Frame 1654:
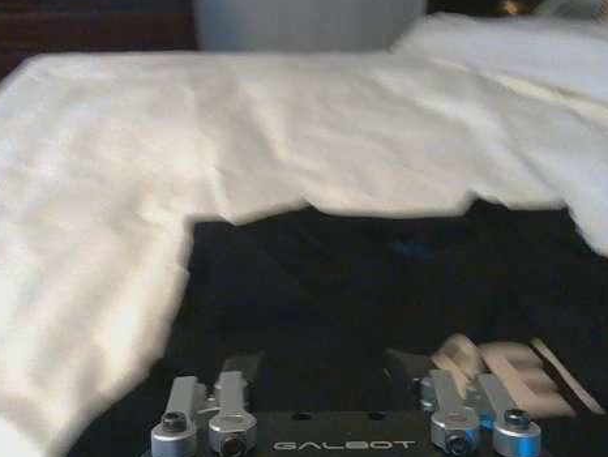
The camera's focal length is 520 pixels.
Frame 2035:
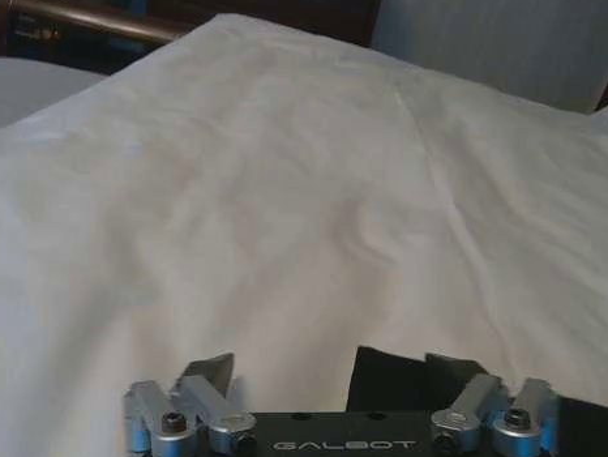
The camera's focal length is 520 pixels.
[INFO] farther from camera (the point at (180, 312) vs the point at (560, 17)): point at (560, 17)
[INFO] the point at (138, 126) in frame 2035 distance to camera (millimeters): 477
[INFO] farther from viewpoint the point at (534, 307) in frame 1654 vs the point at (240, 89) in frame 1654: point at (240, 89) in frame 1654
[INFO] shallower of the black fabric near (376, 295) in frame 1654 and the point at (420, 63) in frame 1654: black fabric near (376, 295) in frame 1654
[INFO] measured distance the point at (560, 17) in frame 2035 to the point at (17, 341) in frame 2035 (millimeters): 3536
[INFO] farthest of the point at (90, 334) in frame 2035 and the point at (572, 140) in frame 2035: point at (572, 140) in frame 2035
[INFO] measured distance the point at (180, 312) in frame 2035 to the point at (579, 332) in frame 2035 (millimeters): 244
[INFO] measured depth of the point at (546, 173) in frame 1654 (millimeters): 589
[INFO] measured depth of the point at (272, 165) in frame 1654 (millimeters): 612
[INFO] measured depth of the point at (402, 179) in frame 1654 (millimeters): 572
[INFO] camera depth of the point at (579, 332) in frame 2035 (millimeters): 319
